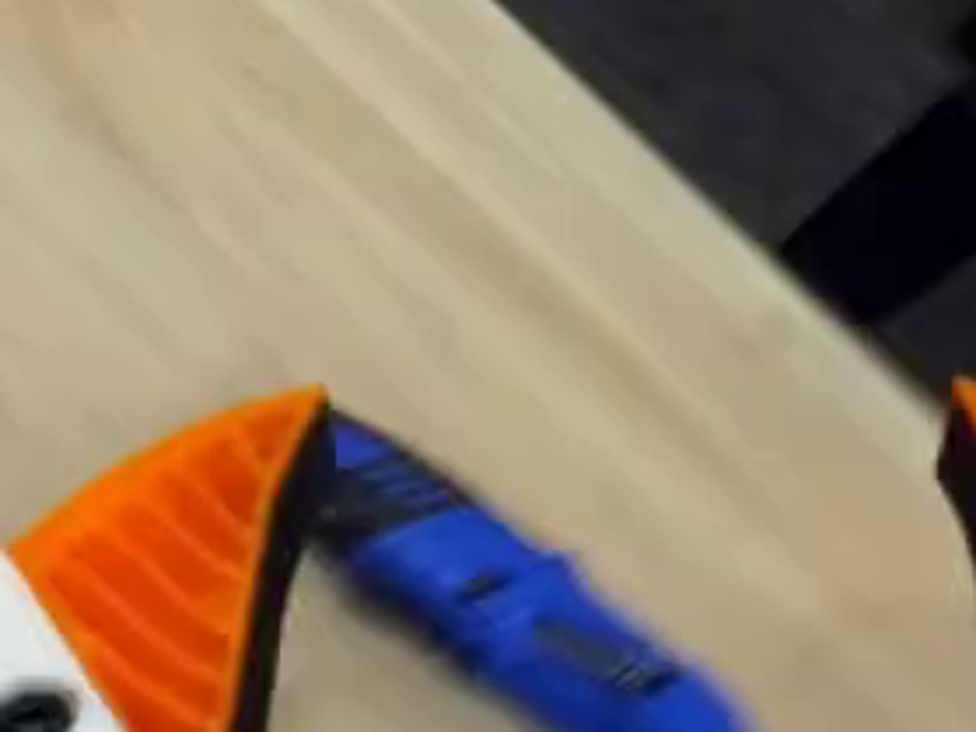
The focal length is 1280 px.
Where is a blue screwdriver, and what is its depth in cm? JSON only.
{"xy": [484, 590], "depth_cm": 40.6}
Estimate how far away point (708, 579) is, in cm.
49.1
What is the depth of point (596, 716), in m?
0.410
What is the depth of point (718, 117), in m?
2.039
